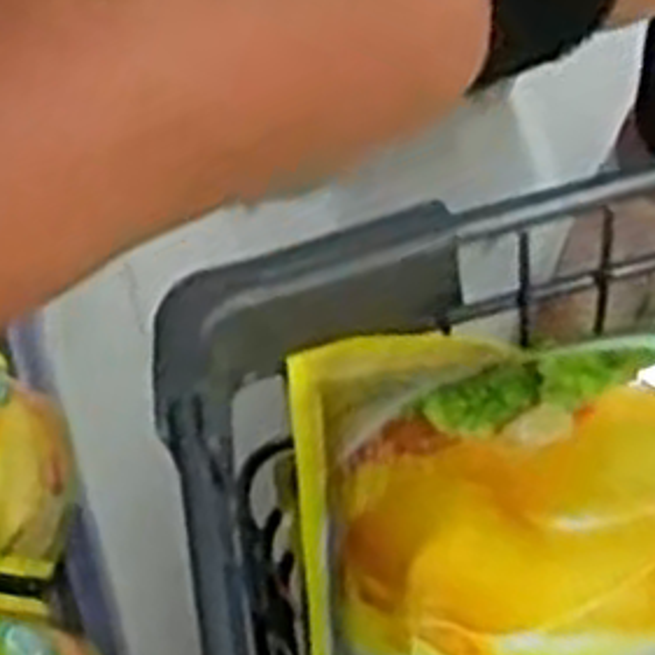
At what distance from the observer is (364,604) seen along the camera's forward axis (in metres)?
0.40

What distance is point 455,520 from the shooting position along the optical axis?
39.0 cm

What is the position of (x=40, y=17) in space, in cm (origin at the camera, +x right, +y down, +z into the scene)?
(-3.2, -3.4, 18.3)

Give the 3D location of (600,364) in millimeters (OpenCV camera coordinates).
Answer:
(68, 9, 396)

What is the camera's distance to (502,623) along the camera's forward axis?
14.75 inches

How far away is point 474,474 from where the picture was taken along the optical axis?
394 millimetres

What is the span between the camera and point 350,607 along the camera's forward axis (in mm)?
401

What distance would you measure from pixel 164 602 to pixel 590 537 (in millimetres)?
680

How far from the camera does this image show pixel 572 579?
0.37 m

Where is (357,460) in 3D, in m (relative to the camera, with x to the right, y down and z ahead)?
(0.008, 0.035, 0.419)

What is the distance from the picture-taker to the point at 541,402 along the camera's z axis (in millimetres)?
396

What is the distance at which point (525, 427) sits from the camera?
393mm

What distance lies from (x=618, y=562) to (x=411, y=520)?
55 millimetres

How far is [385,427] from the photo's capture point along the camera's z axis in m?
0.42
